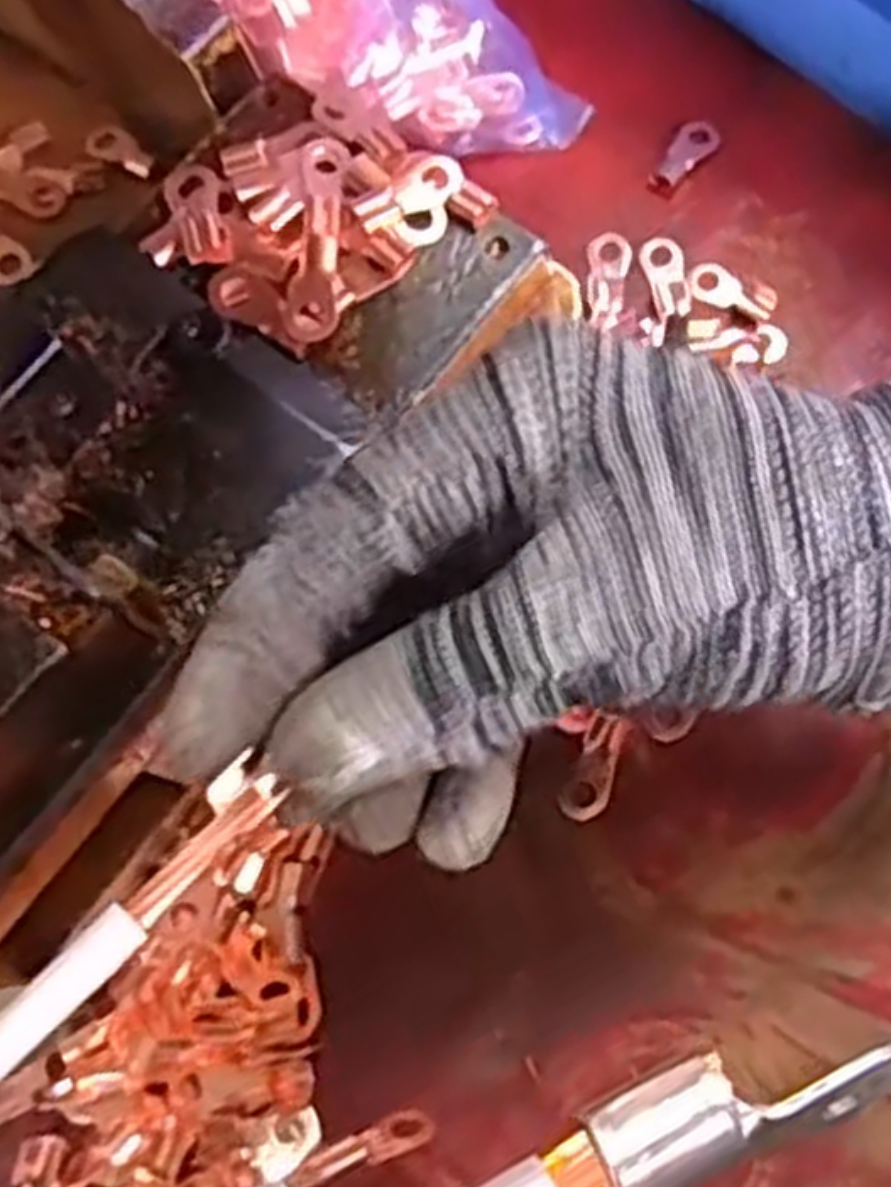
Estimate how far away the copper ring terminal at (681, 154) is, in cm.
35.7
